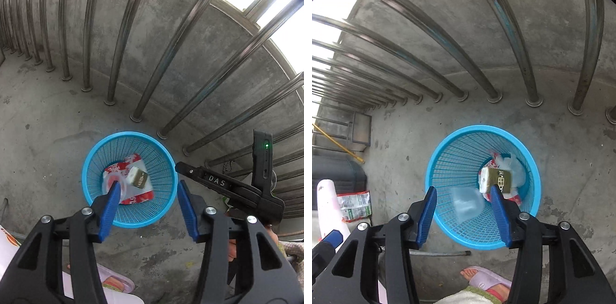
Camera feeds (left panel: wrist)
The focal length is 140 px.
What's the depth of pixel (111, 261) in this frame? 17.2 in
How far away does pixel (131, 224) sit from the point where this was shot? 12.5 in
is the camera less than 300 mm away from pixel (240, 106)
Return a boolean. false
